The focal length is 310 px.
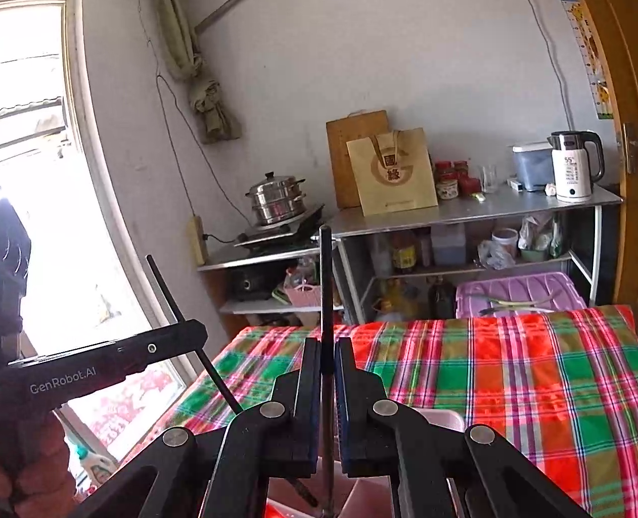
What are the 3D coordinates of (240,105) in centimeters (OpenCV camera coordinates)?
(-44.1, -86.2, 155.5)

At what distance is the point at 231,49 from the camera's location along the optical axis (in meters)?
1.432

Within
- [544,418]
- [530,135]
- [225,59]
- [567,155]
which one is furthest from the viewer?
[225,59]

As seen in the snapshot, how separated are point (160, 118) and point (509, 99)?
5.393 feet

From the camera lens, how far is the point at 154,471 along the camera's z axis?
52mm

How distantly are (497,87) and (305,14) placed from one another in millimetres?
1016

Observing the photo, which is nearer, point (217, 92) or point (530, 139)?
point (530, 139)

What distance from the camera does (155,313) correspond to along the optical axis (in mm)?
1297

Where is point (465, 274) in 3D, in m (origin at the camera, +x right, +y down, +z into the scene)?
(0.694, 0.068, 1.363)

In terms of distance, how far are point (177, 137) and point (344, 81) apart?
0.869 m

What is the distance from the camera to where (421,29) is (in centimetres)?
110.1

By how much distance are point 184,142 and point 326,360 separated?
1.598m

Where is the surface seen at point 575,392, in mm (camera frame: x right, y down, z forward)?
(325, 166, 265)

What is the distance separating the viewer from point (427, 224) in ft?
3.392

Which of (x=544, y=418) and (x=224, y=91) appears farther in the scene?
(x=224, y=91)

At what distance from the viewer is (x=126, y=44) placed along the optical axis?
1.026 m

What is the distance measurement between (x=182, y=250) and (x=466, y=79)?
5.097 ft

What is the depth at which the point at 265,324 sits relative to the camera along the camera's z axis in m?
1.673

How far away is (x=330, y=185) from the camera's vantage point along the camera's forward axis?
1576mm

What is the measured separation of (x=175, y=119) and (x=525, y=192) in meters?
1.649

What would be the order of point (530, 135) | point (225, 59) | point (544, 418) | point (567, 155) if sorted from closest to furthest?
point (544, 418)
point (567, 155)
point (530, 135)
point (225, 59)

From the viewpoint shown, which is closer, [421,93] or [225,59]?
[421,93]

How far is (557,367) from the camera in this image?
1.036 feet
